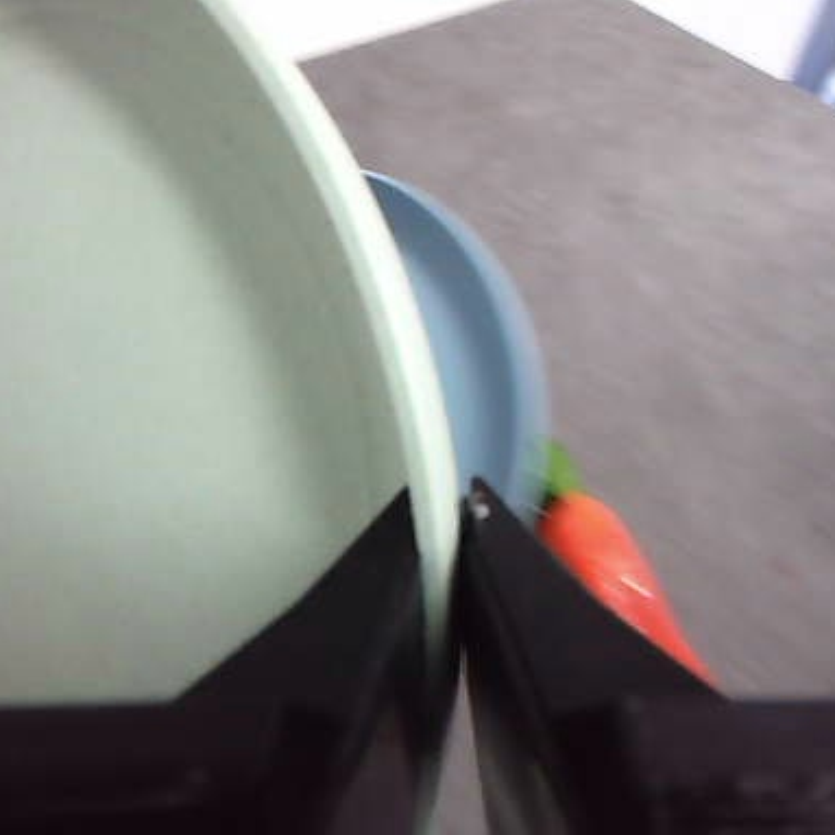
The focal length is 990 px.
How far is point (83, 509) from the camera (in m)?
0.18
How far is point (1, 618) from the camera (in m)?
0.20
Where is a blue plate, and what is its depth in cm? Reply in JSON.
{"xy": [476, 317], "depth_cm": 36.0}
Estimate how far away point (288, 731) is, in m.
0.06
